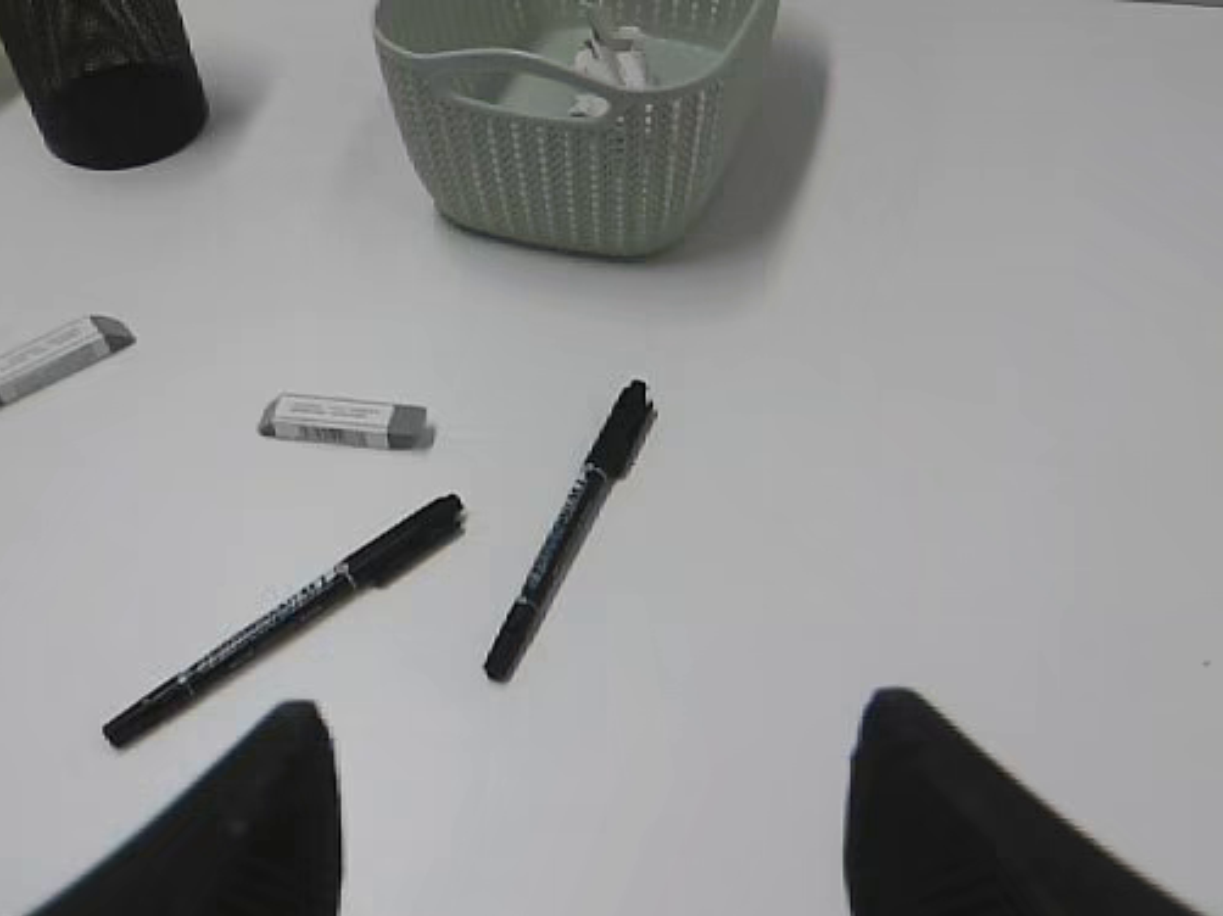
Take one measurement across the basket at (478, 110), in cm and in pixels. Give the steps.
Real size ≈ 14.1 cm
Edge pixels: (400, 129), (744, 129)
Size in pixels = 744 − 400 = 344 px
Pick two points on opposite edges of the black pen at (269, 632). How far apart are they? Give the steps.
Real size ≈ 13.5 cm
Edge pixels: (106, 738), (460, 509)
Size in pixels = √((460 − 106)² + (738 − 509)²) = 422 px
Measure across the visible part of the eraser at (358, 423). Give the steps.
Real size ≈ 6.0 cm
Edge pixels: (267, 414), (425, 430)
Size in pixels = √((425 − 267)² + (430 − 414)²) = 159 px
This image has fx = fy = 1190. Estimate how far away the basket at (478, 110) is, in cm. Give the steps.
Distance = focal length × real size ÷ size in pixels = 1190 × 14.1 ÷ 344 = 48.8 cm
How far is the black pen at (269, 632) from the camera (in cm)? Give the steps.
Distance = focal length × real size ÷ size in pixels = 1190 × 13.5 ÷ 422 = 38.1 cm
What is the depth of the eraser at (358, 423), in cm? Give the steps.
Distance = focal length × real size ÷ size in pixels = 1190 × 6.0 ÷ 159 = 44.9 cm
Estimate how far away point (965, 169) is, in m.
0.55
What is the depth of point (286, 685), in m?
0.39
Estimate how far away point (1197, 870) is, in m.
0.35
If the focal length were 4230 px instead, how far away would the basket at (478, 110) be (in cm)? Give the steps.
Distance = focal length × real size ÷ size in pixels = 4230 × 14.1 ÷ 344 = 173.4 cm
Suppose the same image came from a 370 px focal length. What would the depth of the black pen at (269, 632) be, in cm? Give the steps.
Distance = focal length × real size ÷ size in pixels = 370 × 13.5 ÷ 422 = 11.8 cm
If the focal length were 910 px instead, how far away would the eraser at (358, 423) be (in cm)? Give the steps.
Distance = focal length × real size ÷ size in pixels = 910 × 6.0 ÷ 159 = 34.3 cm
